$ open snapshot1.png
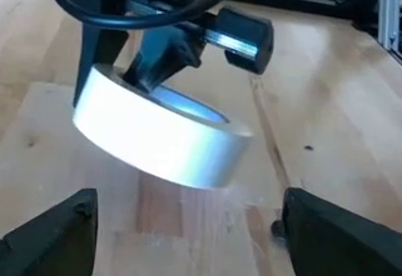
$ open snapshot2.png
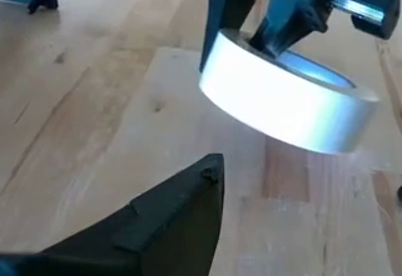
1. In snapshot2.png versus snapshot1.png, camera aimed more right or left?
left
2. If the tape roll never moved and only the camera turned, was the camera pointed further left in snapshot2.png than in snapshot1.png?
yes
